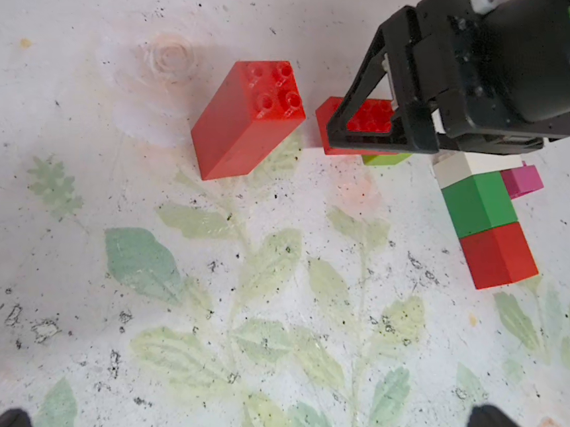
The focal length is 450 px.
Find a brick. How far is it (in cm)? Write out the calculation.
Position in the image: (253, 112)
Endpoints: (217, 90), (273, 150)
Span in the image = sqrt((273 - 217)**2 + (150 - 90)**2) = 82 px
True span ~ 4.2 cm
Distance from the camera = focal length * true span / span in the image = 450 * 4.2 / 82 = 23.0 cm
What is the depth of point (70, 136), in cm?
25.2
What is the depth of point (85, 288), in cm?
23.0
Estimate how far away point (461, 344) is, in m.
0.318
